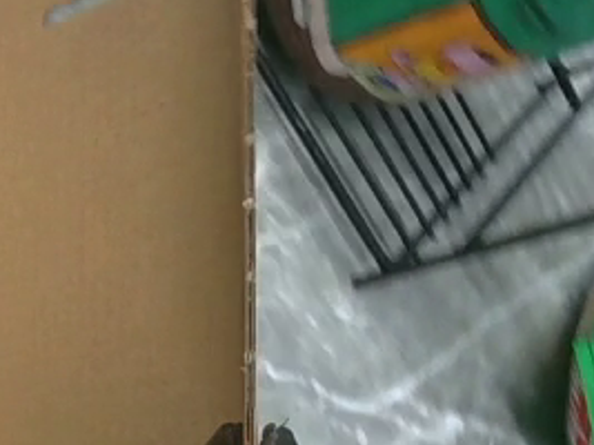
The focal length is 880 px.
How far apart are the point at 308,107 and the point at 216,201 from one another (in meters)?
0.187

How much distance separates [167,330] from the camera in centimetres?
17.9

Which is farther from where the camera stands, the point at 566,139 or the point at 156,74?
the point at 566,139

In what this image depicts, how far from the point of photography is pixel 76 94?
0.697 feet

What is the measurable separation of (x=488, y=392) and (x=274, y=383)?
12.9cm

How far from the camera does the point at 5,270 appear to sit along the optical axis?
21.5 cm

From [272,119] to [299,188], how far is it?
0.093ft

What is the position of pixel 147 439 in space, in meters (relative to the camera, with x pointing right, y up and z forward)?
(-0.031, -0.044, 0.175)

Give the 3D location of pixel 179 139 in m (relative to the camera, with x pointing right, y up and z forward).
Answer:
(-0.025, 0.017, 0.190)

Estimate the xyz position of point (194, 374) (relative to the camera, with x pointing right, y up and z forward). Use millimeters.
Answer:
(-20, -30, 172)

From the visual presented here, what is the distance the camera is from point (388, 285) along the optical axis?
0.370 meters

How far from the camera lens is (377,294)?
365 mm

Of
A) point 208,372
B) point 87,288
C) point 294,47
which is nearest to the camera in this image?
point 208,372

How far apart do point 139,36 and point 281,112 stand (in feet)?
0.497

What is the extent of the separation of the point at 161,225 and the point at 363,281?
17.5cm

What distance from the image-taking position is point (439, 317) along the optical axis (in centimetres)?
38.8

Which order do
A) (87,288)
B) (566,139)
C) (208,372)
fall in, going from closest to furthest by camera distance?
(208,372)
(87,288)
(566,139)

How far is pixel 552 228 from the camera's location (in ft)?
0.963

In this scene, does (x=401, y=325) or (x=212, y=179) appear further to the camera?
(x=401, y=325)

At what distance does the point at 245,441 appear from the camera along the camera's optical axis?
0.426ft

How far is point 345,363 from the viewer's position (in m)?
0.343

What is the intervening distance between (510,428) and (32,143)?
0.276 meters

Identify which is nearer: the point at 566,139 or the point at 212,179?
the point at 212,179
